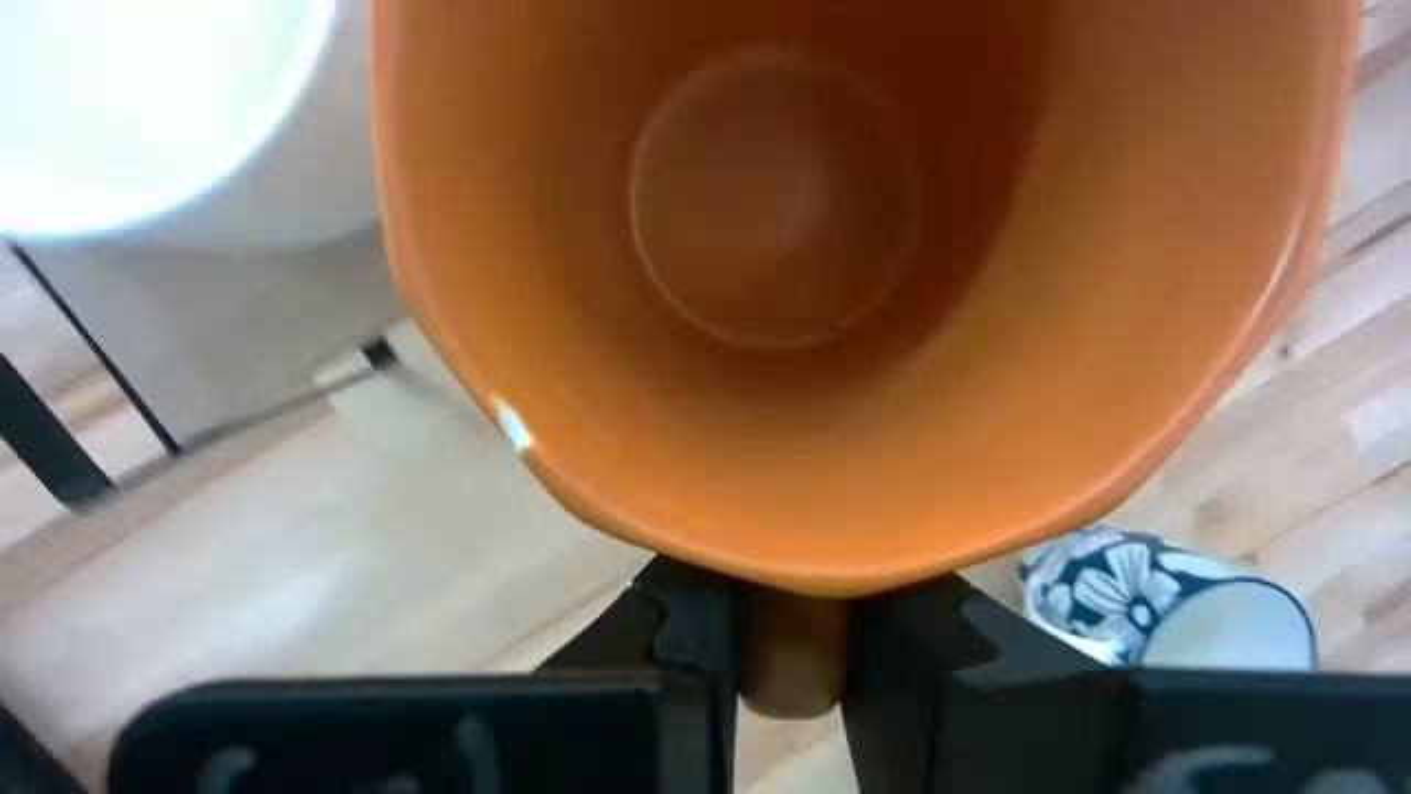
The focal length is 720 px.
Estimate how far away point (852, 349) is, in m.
0.140
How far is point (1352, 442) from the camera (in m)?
0.407
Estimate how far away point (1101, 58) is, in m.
0.090
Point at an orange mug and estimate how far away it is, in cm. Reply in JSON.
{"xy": [854, 261], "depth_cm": 15.3}
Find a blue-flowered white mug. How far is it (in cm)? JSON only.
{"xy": [1143, 603], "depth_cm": 30.0}
